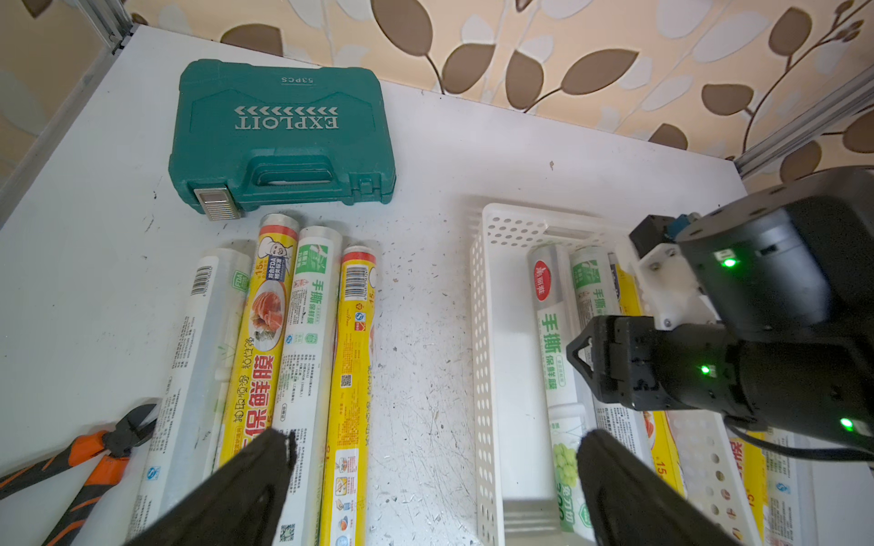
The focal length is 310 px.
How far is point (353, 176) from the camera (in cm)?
36.9
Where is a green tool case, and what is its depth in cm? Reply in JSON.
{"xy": [283, 127], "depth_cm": 37.0}
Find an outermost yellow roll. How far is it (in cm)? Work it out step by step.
Pixel: (349, 353)
Edge pixels: (331, 395), (369, 397)
Apparent span = sqrt((369 - 331)^2 + (397 - 395)^2) = 38 px
True span ≈ 3.6 cm
Distance = focal length * true span / apparent span = 310 * 3.6 / 38 = 29.4 cm
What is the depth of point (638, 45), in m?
0.483
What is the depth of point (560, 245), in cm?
41.1
